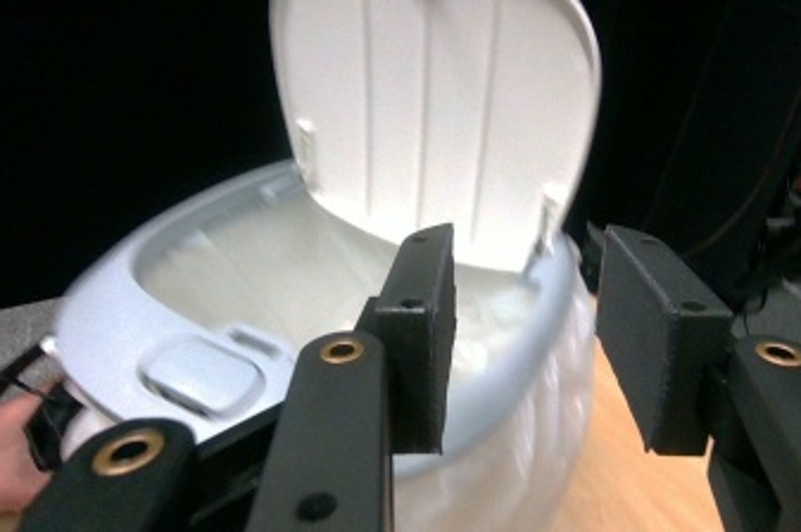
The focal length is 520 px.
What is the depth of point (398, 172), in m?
0.280
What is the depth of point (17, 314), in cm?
130.8
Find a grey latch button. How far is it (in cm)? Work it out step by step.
Location: (200, 376)
Edge pixels: (186, 407), (217, 345)
Apparent size = sqrt((217 - 186)**2 + (407 - 345)**2) = 69 px
Real size ~ 2.2 cm
Depth = focal length * real size / apparent size = 520 * 2.2 / 69 = 16.6 cm
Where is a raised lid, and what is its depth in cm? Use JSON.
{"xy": [438, 93], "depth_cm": 24.8}
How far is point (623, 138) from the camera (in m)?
1.497
